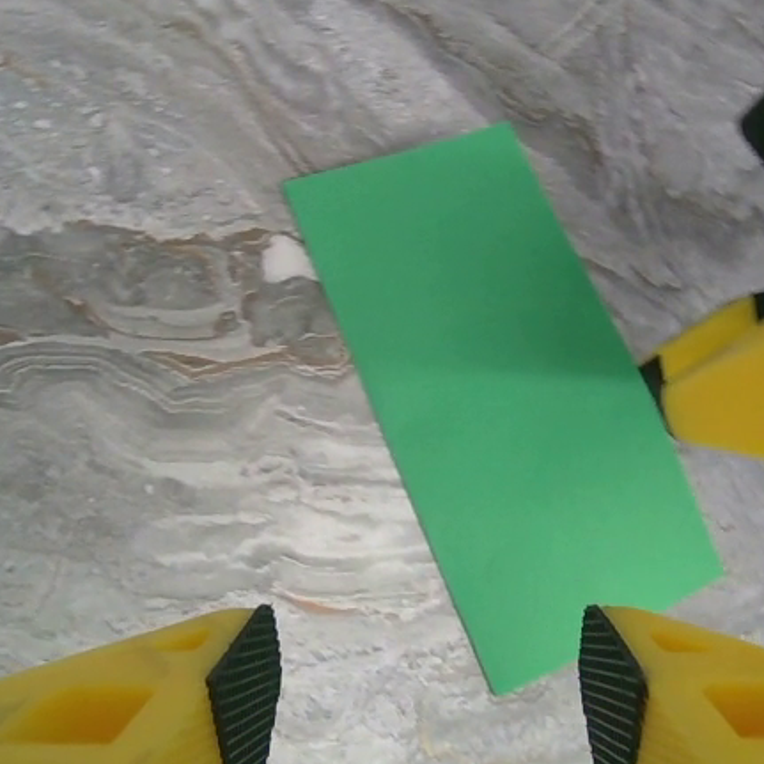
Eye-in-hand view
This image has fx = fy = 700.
what's the forward distance to the green sheet at pixel (539, 467) from the fingertips along the gripper's pointing direction
(in metres) Roughly is fine.
Only counting the approach direction, the green sheet at pixel (539, 467) is forward of the fingertip plane by 0.14 m.
How far is the green sheet at pixel (539, 467) displaced sideways from the gripper fingers in metres? Roughly is fine.
Laterally, the green sheet at pixel (539, 467) lies away from the gripper tips by 0.04 m right.
